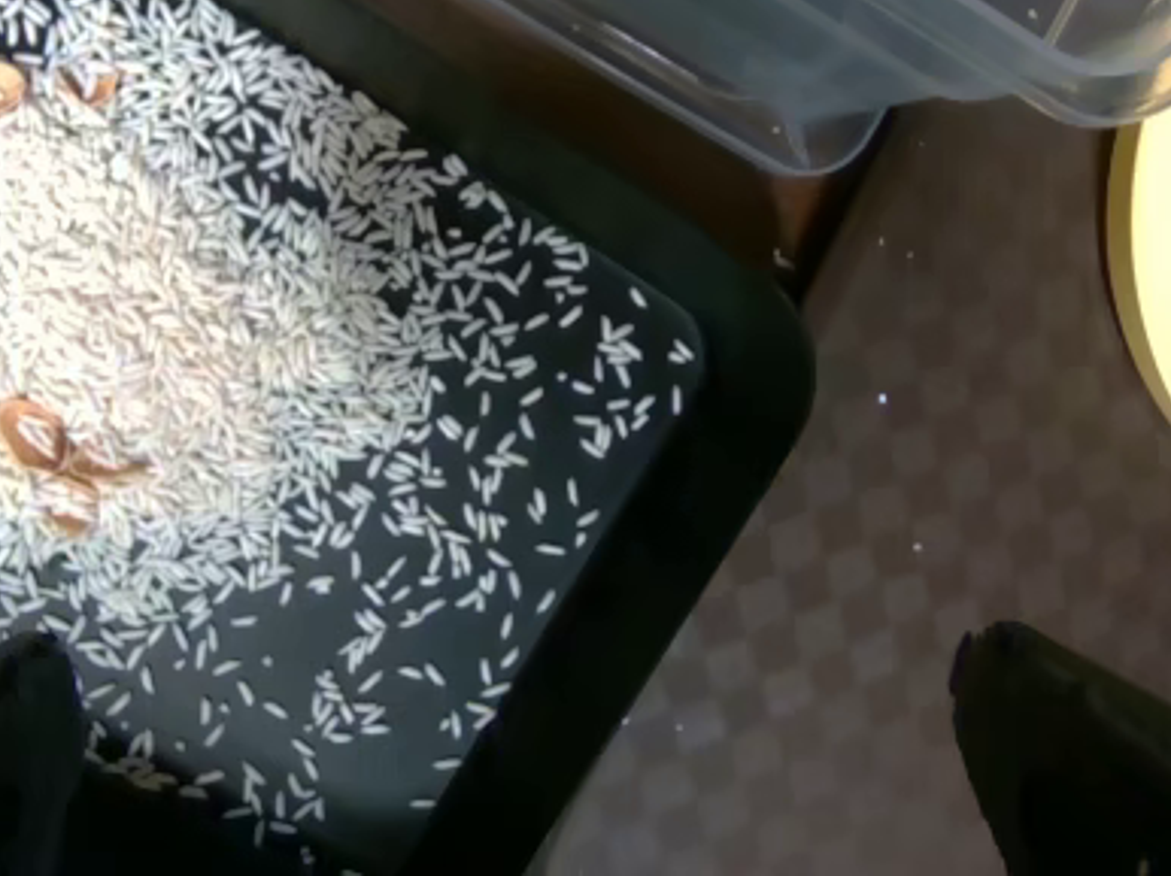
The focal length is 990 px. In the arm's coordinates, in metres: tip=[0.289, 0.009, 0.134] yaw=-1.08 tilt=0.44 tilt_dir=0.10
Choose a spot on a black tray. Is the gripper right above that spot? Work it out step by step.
Black tray: at (690, 507)
Spot straight below the gripper: (401, 442)
Gap right in the picture ≈ 0.067 m
Gap up in the picture ≈ -0.014 m
Picture right, in the arm's axes = (cos(yaw), sin(yaw)) = (cos(-1.08), sin(-1.08)) = (0.471, -0.882)
Picture up, in the arm's axes = (-sin(yaw), cos(yaw)) = (0.882, 0.471)
Move = gap right × picture right + gap up × picture up = 0.067 × (0.471, -0.882) + (-0.014) × (0.882, 0.471) = (0.019, -0.066) m
New position = tip + move = (0.289, 0.009) + (0.019, -0.066) = (0.308, -0.057) m
Length of the move = √(0.019² + (-0.066)²) = 0.069 m
Lined up (within 0.02 m)? 0.069 ≥ 0.02, so no
